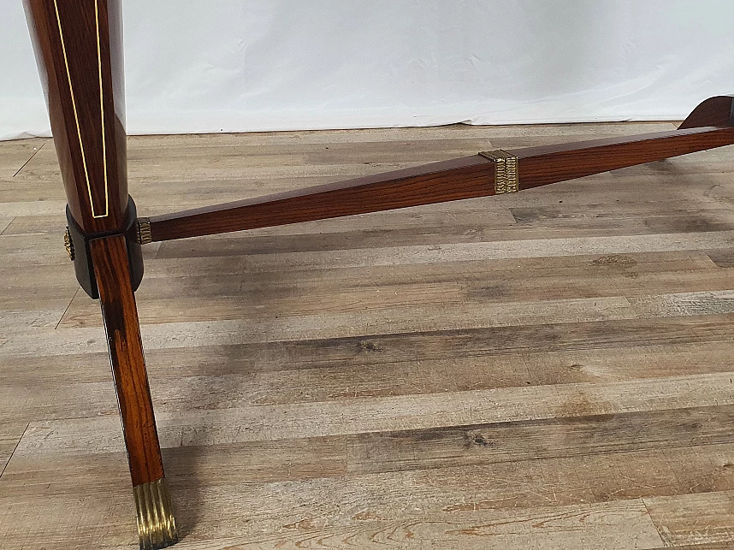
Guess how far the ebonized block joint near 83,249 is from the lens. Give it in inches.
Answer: about 51.5 in
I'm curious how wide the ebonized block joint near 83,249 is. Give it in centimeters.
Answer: about 12.8 cm
